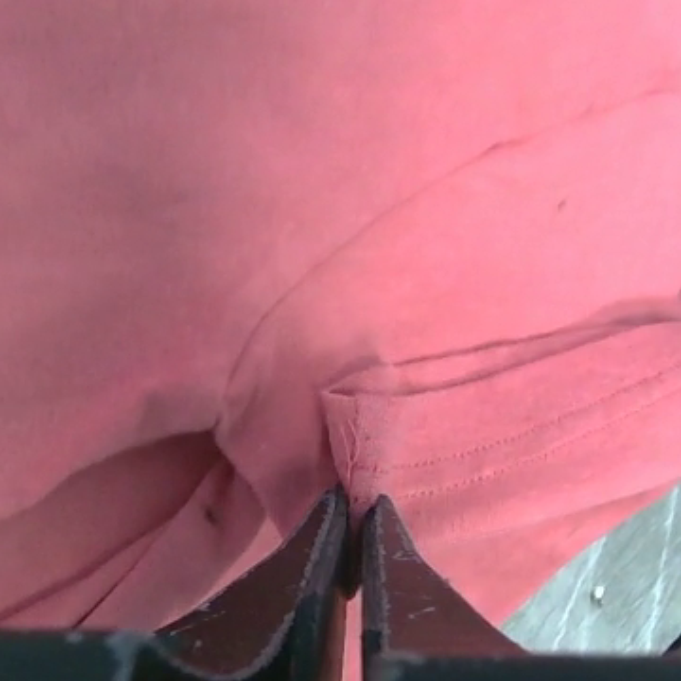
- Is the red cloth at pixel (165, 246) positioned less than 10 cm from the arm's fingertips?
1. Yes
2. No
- 1
